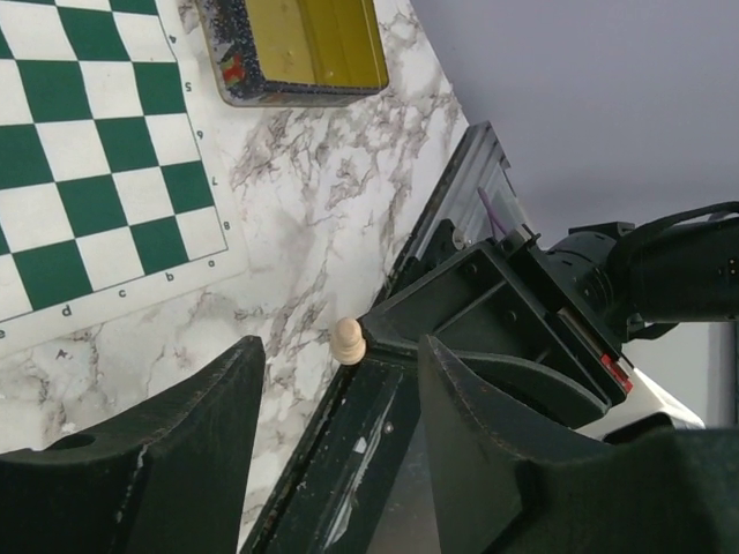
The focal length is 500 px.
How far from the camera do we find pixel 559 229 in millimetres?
884

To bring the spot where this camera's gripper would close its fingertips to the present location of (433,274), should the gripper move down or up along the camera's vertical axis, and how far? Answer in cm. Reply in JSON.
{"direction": "up", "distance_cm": 2.2}

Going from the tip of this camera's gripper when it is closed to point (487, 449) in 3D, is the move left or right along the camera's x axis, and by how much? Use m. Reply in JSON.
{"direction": "right", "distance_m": 0.025}

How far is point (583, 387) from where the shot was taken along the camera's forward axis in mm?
229

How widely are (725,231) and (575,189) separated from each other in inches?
22.99

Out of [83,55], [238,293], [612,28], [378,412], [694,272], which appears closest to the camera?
[694,272]

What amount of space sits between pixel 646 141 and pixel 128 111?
66.9 centimetres

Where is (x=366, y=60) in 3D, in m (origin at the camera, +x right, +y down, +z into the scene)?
(-0.003, -0.221, 0.512)

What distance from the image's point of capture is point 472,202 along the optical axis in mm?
743

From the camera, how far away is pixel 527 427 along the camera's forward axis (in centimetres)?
7.9

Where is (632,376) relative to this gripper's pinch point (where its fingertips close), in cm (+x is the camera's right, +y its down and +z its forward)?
(13.4, 2.7, 8.9)

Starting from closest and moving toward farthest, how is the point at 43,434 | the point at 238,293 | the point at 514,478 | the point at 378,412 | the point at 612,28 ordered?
1. the point at 514,478
2. the point at 43,434
3. the point at 238,293
4. the point at 378,412
5. the point at 612,28

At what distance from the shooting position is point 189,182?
1.271 ft

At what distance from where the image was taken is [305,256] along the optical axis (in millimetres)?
478

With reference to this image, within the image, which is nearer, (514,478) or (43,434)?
(514,478)

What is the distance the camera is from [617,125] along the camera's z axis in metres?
0.708

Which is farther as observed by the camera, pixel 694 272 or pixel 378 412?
pixel 378 412

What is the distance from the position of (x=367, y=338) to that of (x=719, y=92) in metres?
0.656

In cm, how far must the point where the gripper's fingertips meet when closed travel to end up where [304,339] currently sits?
32.6

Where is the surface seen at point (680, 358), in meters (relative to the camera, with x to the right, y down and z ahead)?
(1.476, 0.387, 2.367)

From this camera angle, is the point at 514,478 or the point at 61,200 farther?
the point at 61,200

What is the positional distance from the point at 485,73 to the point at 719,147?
13.04 inches

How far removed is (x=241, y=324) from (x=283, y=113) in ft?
0.662

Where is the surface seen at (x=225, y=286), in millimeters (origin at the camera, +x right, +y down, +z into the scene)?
(-117, 8, 407)

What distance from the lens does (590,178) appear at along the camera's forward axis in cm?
78.7

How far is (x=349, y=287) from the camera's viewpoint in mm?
522

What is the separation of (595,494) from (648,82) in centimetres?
74.8
